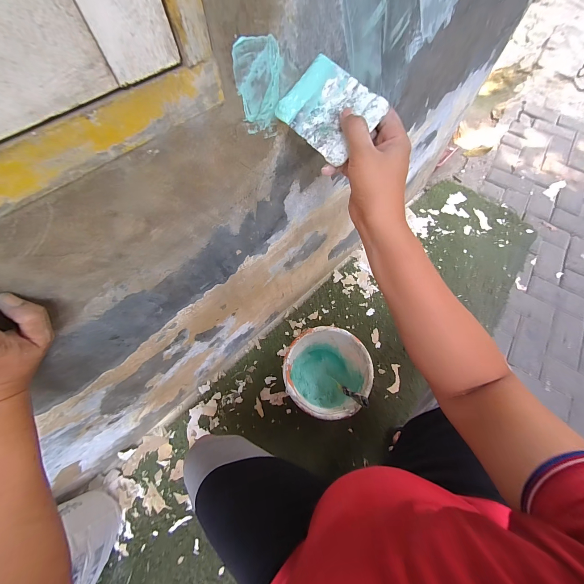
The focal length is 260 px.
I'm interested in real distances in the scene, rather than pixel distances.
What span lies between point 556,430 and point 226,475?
55.7 cm

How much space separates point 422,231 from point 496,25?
0.632m

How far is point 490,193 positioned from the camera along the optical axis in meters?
1.265

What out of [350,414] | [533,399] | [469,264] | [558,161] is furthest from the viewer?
[558,161]

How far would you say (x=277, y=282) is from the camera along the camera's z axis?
2.361 feet

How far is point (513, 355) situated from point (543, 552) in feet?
3.177

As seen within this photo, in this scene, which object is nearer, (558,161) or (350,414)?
(350,414)

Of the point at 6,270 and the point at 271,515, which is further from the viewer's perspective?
the point at 271,515

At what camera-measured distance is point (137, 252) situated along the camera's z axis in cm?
32.8

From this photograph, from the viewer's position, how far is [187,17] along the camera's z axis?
20.5 cm

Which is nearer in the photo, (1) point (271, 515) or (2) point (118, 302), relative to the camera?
(2) point (118, 302)

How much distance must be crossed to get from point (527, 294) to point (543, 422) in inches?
40.94

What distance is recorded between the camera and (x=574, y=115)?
1.582m

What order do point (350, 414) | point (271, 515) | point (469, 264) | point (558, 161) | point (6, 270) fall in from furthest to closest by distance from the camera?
1. point (558, 161)
2. point (469, 264)
3. point (350, 414)
4. point (271, 515)
5. point (6, 270)

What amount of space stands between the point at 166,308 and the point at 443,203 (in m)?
1.236

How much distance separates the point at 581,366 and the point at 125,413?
1.470 metres

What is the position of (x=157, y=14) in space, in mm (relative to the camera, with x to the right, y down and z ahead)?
(-100, -207, 192)

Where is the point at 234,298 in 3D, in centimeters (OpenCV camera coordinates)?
(-13.4, 1.4, 60.4)

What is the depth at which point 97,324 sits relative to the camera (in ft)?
1.188

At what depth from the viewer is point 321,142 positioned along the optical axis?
293 millimetres

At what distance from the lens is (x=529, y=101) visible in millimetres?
1592

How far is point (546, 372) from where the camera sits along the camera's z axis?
91.2 centimetres

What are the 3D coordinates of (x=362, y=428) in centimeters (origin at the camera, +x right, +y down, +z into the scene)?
(22.5, 43.6, 82.6)
